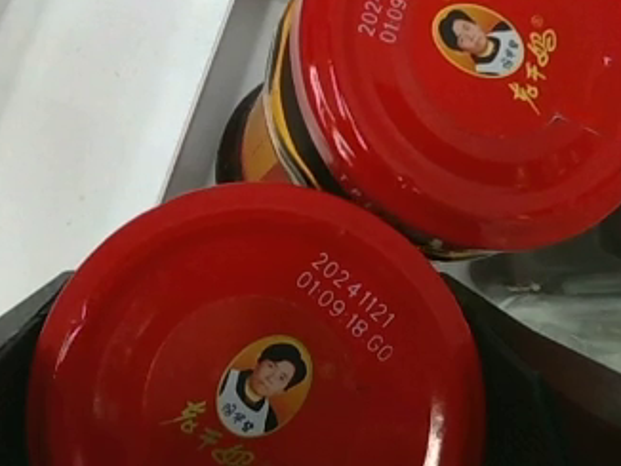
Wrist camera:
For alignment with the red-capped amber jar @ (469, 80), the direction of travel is right.
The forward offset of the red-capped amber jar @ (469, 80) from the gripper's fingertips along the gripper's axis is 8 mm.
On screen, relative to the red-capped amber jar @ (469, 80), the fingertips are lower.
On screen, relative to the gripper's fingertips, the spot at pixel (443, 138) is higher.
